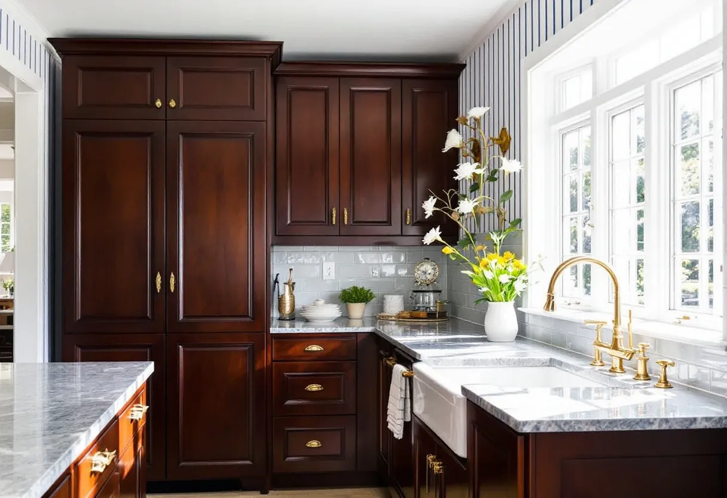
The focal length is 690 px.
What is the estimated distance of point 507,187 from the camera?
11.3 ft

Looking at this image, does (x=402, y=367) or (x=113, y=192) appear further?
(x=113, y=192)

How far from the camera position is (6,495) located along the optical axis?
1094 millimetres

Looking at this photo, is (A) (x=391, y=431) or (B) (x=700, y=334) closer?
(B) (x=700, y=334)

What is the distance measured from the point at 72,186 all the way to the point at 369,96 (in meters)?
1.75

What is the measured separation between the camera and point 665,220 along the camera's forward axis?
2418 millimetres

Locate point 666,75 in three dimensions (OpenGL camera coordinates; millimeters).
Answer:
(1042, 594, -2361)

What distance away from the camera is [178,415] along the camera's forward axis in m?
3.70

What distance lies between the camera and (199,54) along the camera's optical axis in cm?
374

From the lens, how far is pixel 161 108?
3.73 m

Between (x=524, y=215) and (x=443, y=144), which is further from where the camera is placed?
(x=443, y=144)

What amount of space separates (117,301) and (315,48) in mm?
1843

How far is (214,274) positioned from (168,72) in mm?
1128

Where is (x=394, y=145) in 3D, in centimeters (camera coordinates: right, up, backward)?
(19, 62, -410)

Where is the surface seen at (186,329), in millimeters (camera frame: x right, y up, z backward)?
(-960, -436, -3725)

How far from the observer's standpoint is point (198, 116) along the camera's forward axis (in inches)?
147

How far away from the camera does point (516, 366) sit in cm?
256

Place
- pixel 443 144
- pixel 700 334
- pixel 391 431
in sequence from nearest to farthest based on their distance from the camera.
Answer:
pixel 700 334 → pixel 391 431 → pixel 443 144

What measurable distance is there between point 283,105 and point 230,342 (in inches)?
55.7

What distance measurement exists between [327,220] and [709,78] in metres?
2.32

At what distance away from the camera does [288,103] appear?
13.3 ft

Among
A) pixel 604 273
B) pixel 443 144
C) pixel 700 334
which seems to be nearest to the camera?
pixel 700 334

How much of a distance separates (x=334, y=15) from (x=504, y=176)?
1188 millimetres
